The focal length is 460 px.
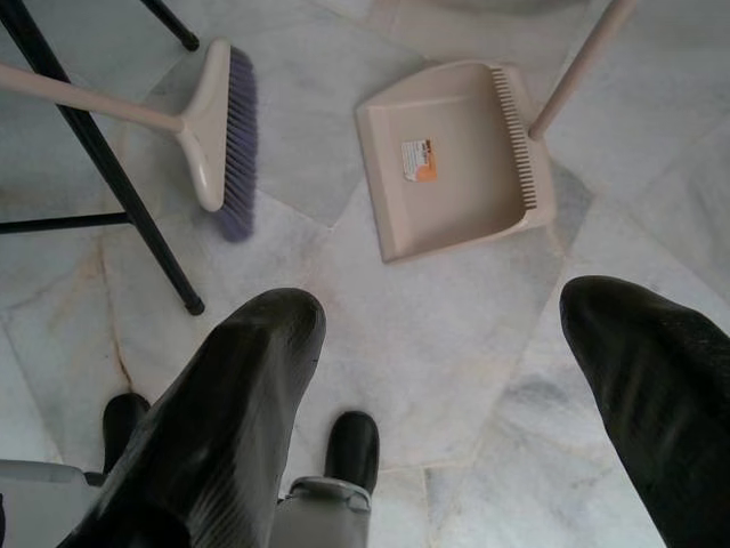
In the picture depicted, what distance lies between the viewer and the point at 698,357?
0.063m

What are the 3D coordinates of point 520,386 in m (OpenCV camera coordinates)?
(0.226, 0.162, 0.653)

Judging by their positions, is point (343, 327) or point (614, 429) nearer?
point (614, 429)

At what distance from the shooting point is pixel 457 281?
674 mm

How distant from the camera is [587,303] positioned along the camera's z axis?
91mm

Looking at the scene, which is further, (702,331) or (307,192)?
(307,192)

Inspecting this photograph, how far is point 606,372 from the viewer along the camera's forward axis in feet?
0.272

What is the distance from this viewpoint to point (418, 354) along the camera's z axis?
2.173ft

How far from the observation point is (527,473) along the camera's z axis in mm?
639

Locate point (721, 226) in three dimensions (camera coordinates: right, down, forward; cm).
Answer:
(53.9, -6.9, 68.3)

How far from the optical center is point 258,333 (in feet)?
0.242

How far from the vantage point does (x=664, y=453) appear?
68 mm

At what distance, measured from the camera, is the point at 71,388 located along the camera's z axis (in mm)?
669

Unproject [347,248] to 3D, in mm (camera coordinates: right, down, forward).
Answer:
(-22, -36, 685)

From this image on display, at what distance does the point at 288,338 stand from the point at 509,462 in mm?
651

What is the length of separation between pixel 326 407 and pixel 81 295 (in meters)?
0.401

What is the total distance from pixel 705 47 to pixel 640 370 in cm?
91.6

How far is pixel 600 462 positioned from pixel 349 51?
2.336ft

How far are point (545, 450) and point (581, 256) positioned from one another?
28.3 centimetres

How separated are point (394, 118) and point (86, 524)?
2.303 ft
